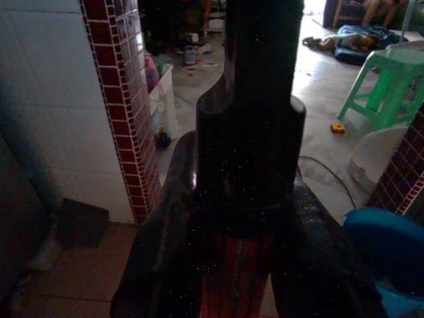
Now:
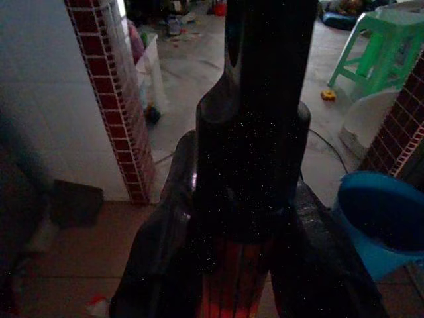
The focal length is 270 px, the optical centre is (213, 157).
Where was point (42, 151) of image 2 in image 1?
[54, 170]
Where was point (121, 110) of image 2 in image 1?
[132, 136]
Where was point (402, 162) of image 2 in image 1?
[411, 200]
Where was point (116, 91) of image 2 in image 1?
[128, 118]
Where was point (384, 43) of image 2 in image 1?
[393, 80]
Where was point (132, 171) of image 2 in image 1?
[139, 195]
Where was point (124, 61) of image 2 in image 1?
[138, 91]
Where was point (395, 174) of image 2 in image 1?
[404, 212]
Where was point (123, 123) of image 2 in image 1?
[133, 148]
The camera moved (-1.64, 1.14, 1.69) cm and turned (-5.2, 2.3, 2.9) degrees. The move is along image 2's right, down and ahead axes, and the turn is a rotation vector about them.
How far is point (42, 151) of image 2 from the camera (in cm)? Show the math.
In image 1: (54, 170)
Lens distortion: small
Corrected for the turn = (54, 170) rotated by (5.2, -2.3, -2.9) degrees = (40, 154)
Shift in y = 154 - 151 = 3 px, too small to triangulate
Depth by eye: about 86.5 cm
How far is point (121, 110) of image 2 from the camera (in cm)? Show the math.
In image 1: (132, 136)
Lens distortion: small
Corrected for the turn = (132, 136) rotated by (5.2, -2.3, -2.9) degrees = (117, 115)
Shift in y = 115 - 110 = 5 px, too small to triangulate
Depth by eye: about 74.1 cm
